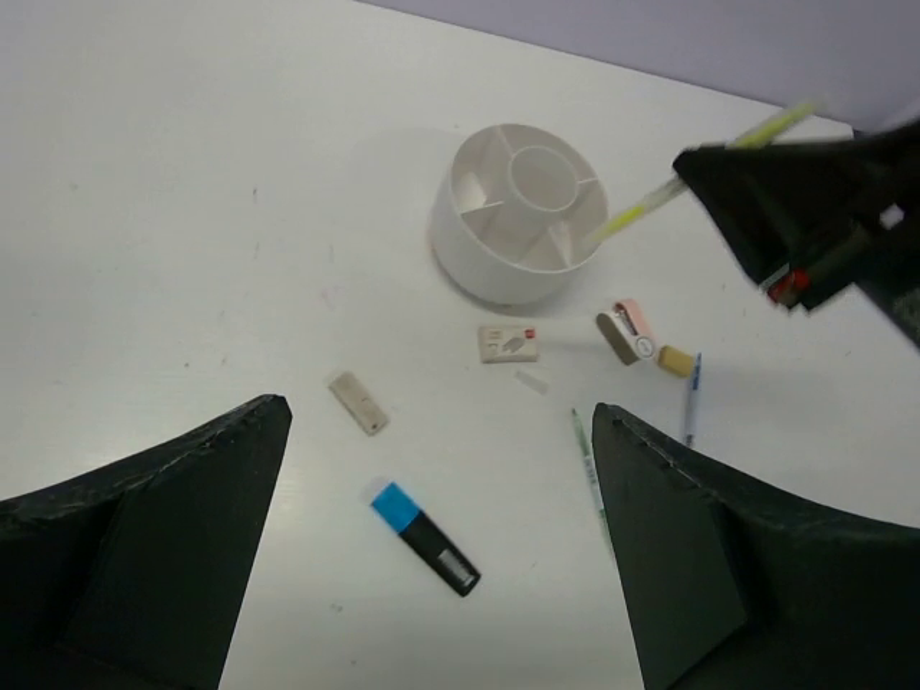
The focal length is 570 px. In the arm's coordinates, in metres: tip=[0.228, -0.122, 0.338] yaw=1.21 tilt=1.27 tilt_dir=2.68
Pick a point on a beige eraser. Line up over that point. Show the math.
Beige eraser: at (358, 403)
Spot straight below the gripper: (317, 516)
Error right in the image: about 0.023 m
Error up in the image: about 0.090 m
Image right, in the arm's axes = (cos(yaw), sin(yaw)) = (cos(1.21), sin(1.21)) = (0.353, 0.936)
Image up, in the arm's axes = (-sin(yaw), cos(yaw)) = (-0.936, 0.353)
Move = error right * image right + error up * image up = 0.023 * (0.353, 0.936) + 0.090 * (-0.936, 0.353) = (-0.076, 0.053) m
Goal = tip + move = (0.228, -0.122) + (-0.076, 0.053) = (0.152, -0.069) m
Distance to move = sqrt((-0.076)^2 + 0.053^2) = 0.093 m
Already lined up (within 0.02 m)? 0.093 >= 0.02, so no
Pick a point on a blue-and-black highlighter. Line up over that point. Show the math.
Blue-and-black highlighter: at (424, 532)
Spot straight below the gripper: (317, 516)
Error right in the image: about 0.082 m
Error up in the image: about -0.011 m
Image right, in the arm's axes = (cos(yaw), sin(yaw)) = (cos(1.21), sin(1.21)) = (0.353, 0.936)
Image up, in the arm's axes = (-sin(yaw), cos(yaw)) = (-0.936, 0.353)
Move = error right * image right + error up * image up = 0.082 * (0.353, 0.936) + (-0.011) * (-0.936, 0.353) = (0.039, 0.073) m
Goal = tip + move = (0.228, -0.122) + (0.039, 0.073) = (0.267, -0.049) m
Distance to move = sqrt(0.039^2 + 0.073^2) = 0.083 m
Already lined up (within 0.02 m)? 0.083 >= 0.02, so no
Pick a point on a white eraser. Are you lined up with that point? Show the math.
White eraser: at (511, 342)
Spot straight below the gripper: (317, 516)
Error right in the image: about 0.155 m
Error up in the image: about 0.158 m
Image right, in the arm's axes = (cos(yaw), sin(yaw)) = (cos(1.21), sin(1.21)) = (0.353, 0.936)
Image up, in the arm's axes = (-sin(yaw), cos(yaw)) = (-0.936, 0.353)
Move = error right * image right + error up * image up = 0.155 * (0.353, 0.936) + 0.158 * (-0.936, 0.353) = (-0.093, 0.201) m
Goal = tip + move = (0.228, -0.122) + (-0.093, 0.201) = (0.135, 0.079) m
Distance to move = sqrt((-0.093)^2 + 0.201^2) = 0.221 m
Lined up (within 0.02 m)? 0.221 >= 0.02, so no
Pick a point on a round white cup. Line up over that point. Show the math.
Round white cup: at (475, 266)
Spot straight below the gripper: (317, 516)
Error right in the image: about 0.104 m
Error up in the image: about 0.202 m
Image right, in the arm's axes = (cos(yaw), sin(yaw)) = (cos(1.21), sin(1.21)) = (0.353, 0.936)
Image up, in the arm's axes = (-sin(yaw), cos(yaw)) = (-0.936, 0.353)
Move = error right * image right + error up * image up = 0.104 * (0.353, 0.936) + 0.202 * (-0.936, 0.353) = (-0.152, 0.169) m
Goal = tip + move = (0.228, -0.122) + (-0.152, 0.169) = (0.076, 0.047) m
Distance to move = sqrt((-0.152)^2 + 0.169^2) = 0.227 m
Already lined up (within 0.02 m)? 0.227 >= 0.02, so no
